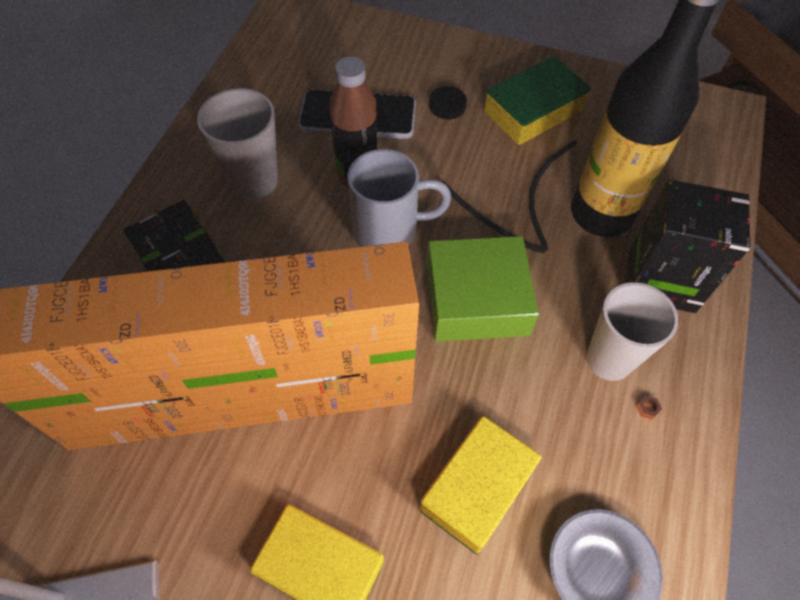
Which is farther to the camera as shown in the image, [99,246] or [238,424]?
[99,246]

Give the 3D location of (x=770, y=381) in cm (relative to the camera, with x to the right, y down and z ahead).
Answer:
(76.6, 16.8, 135.2)

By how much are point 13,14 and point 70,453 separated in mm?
1806

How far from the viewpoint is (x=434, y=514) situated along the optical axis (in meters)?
0.568

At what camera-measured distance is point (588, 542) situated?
58.4 cm

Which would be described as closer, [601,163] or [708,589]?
[708,589]

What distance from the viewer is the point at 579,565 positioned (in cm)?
57.4

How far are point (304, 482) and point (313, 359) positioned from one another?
5.78 inches

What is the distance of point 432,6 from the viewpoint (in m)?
1.946

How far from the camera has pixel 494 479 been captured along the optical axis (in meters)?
0.578

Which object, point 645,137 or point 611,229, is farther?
point 611,229

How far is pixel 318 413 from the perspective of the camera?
63.8 cm

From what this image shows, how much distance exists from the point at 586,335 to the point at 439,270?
0.172m

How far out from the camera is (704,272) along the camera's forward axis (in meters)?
0.644

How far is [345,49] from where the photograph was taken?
2.996 feet

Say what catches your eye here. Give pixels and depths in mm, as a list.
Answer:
- sponge [536,99]: 815 mm
- nut [653,403]: 649 mm

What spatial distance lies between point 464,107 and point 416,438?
442 millimetres

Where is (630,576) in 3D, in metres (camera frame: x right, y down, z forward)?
(0.200, 0.240, 0.568)
